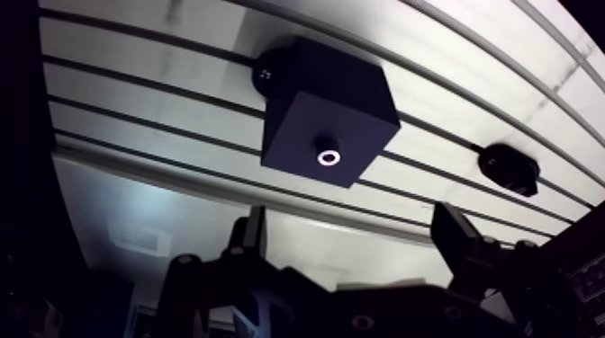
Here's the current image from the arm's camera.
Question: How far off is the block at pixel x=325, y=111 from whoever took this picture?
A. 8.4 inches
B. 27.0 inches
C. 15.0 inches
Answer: A

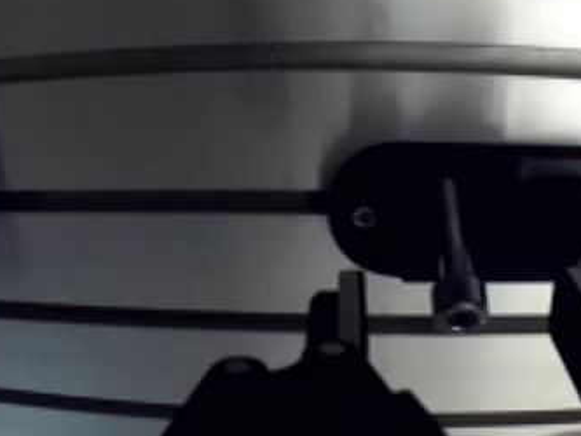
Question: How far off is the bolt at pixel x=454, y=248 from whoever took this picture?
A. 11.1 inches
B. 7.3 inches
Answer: B

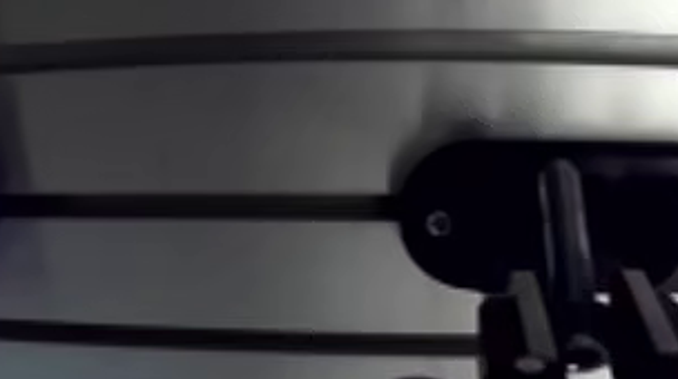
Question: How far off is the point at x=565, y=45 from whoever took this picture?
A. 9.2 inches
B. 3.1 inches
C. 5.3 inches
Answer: A

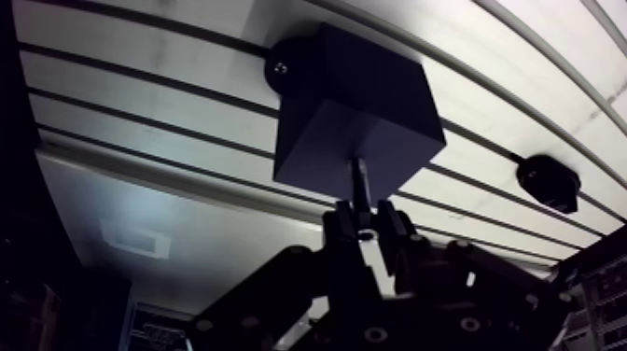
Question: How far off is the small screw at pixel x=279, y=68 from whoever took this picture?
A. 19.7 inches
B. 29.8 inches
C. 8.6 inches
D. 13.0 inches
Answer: C

